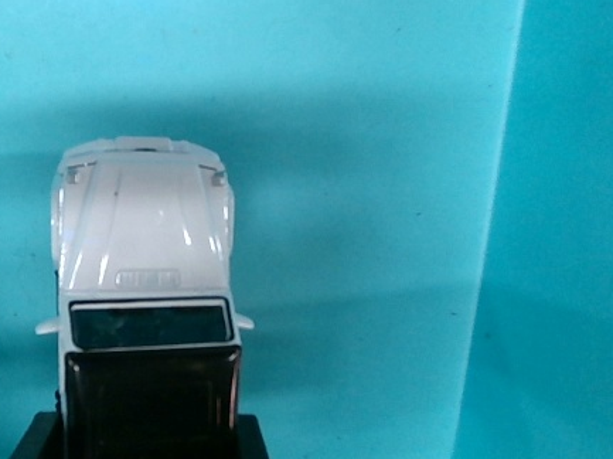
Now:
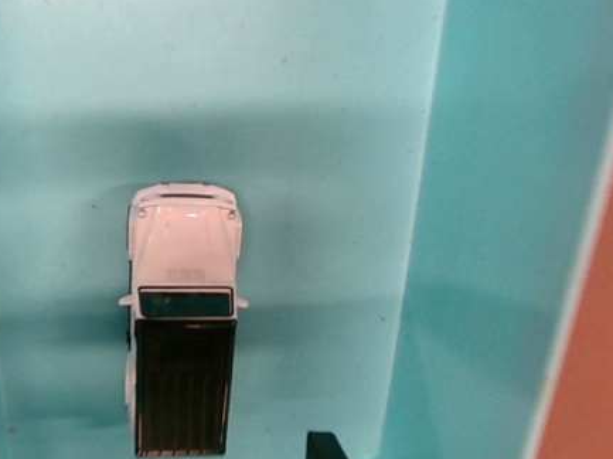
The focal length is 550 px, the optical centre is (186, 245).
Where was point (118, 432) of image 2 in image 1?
out of view
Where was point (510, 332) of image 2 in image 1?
out of view
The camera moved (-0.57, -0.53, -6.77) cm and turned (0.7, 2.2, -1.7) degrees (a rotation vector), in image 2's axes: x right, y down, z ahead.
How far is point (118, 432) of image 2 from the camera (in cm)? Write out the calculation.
Same point in image 1: out of view, so can't triangulate
Estimated depth ≈ 30.9 cm
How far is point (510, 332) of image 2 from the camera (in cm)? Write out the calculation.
Same point in image 1: out of view, so can't triangulate
Estimated depth ≈ 21.7 cm
